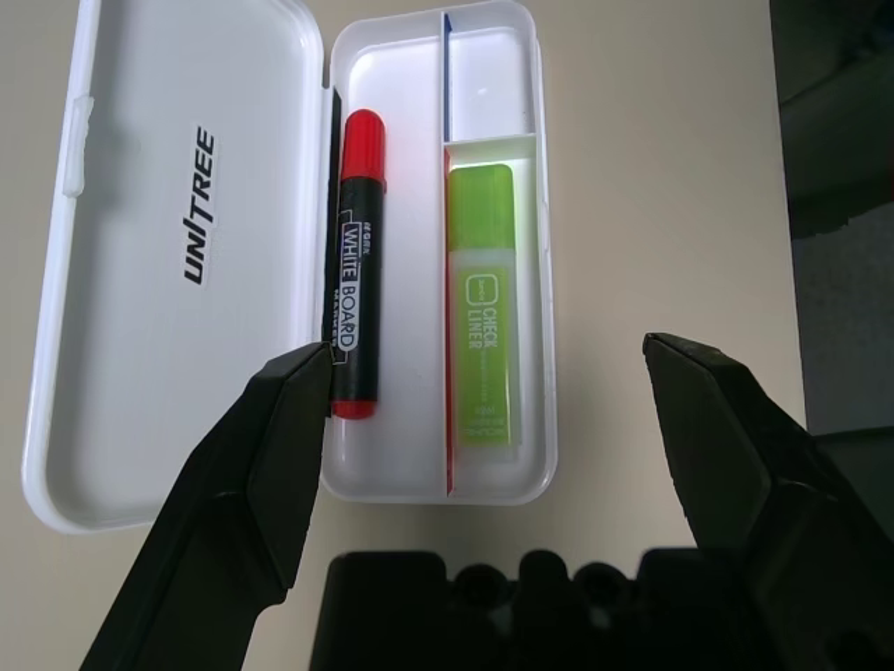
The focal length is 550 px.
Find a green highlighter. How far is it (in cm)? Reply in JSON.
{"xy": [482, 196], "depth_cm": 21.1}
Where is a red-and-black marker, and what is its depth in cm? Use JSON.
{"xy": [358, 283], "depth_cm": 20.7}
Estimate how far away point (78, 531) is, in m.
0.14
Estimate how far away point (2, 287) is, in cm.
24.9
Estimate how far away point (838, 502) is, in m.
0.07
